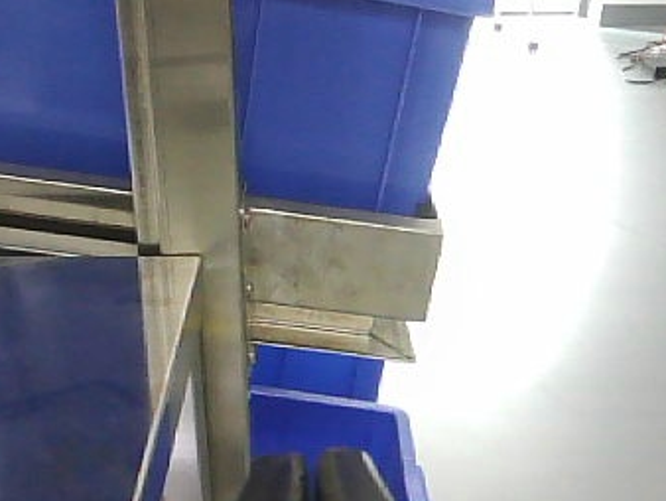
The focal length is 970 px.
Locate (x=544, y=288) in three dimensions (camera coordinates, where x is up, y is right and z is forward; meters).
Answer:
(-0.107, 0.597, 2.755)

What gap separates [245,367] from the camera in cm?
63.8

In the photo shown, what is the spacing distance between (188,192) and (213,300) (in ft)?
0.240

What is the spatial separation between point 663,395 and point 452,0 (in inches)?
73.17

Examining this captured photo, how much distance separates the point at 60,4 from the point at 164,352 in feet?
0.849

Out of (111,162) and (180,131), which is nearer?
(180,131)

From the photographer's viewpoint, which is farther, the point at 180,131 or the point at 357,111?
the point at 357,111

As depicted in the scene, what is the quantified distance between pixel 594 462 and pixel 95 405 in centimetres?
177.6

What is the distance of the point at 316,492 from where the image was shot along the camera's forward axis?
113mm

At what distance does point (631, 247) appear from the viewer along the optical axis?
3018 mm

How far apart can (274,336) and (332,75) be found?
189 millimetres

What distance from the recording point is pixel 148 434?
419mm

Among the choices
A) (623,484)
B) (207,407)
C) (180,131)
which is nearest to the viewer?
(180,131)

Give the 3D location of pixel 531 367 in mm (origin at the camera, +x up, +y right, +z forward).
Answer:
(-286, 484, 2383)

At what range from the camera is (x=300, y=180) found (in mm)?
685

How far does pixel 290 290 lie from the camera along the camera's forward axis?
673 millimetres

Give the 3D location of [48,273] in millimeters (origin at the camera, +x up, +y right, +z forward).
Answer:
(-13, -166, 564)

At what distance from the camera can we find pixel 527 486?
6.470 feet

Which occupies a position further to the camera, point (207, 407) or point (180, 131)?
point (207, 407)

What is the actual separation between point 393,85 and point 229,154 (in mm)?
146

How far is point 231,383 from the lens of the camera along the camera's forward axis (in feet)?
2.096

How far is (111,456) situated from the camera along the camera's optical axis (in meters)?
0.404

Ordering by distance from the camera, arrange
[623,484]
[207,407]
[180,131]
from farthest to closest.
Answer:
[623,484] → [207,407] → [180,131]
